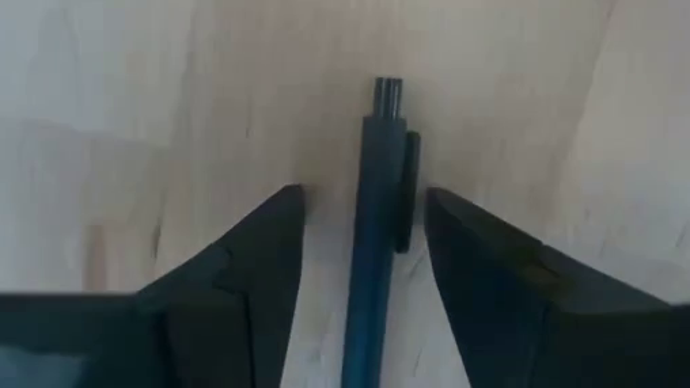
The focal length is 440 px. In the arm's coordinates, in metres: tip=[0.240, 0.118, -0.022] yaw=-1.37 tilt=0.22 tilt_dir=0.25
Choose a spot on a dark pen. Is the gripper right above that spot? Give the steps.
Dark pen: pixel (376, 198)
Going straight down, the gripper lands at: (366, 217)
Error right in the picture ~ 0.002 m
Error up in the picture ~ 0.009 m
Picture right, in the arm's axes = (cos(yaw), sin(yaw)) = (cos(-1.37), sin(-1.37)) = (0.199, -0.980)
Picture up, in the arm's axes = (-sin(yaw), cos(yaw)) = (0.980, 0.199)
Move = error right * picture right + error up * picture up = 0.002 * (0.199, -0.980) + 0.009 * (0.980, 0.199) = (0.009, 0.000) m
New position = tip + move = (0.240, 0.118) + (0.009, 0.000) = (0.249, 0.118) m
Distance to move = sqrt(0.009**2 + 0.000**2) = 0.009 m
Lined up (within 0.02 m)? 0.009 < 0.02, so yes
